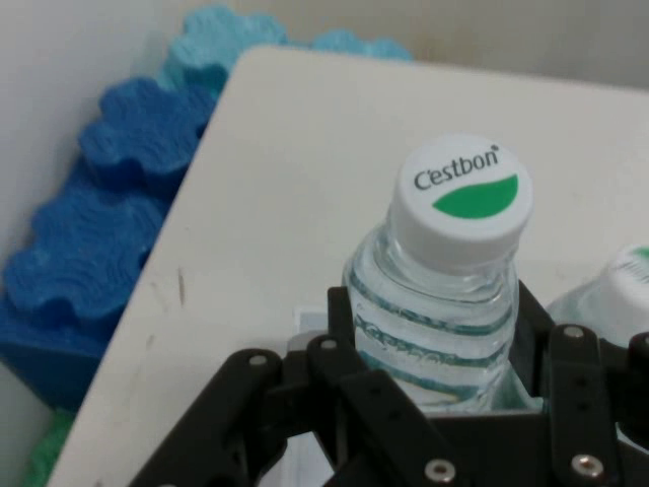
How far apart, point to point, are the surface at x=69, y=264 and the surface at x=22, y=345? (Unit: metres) Approximately 0.08 meters.
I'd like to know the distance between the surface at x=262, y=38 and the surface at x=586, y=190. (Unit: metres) Looks like 0.40 meters.
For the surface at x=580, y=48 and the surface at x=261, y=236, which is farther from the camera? The surface at x=580, y=48 is further away.
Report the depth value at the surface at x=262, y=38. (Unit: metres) I'd estimate 0.71 meters.
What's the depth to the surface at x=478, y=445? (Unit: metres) Somewhere near 0.11 meters.
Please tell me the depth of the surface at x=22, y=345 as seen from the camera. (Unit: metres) Depth: 0.51 meters.
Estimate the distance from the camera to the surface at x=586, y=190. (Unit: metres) 0.51 meters.
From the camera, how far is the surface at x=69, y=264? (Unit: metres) It's 0.50 meters away.
